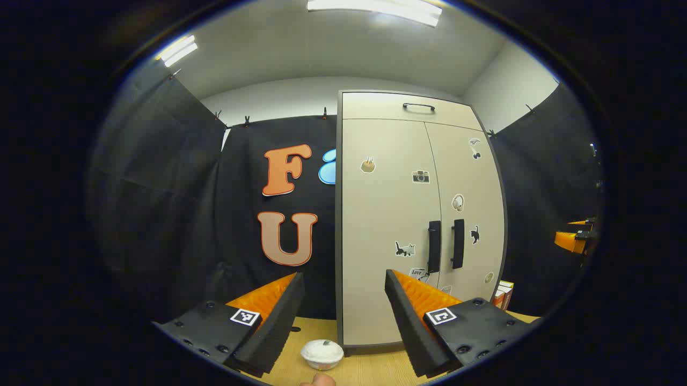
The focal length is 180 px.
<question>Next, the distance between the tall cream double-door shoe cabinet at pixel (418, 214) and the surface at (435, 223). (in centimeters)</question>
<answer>5.2</answer>
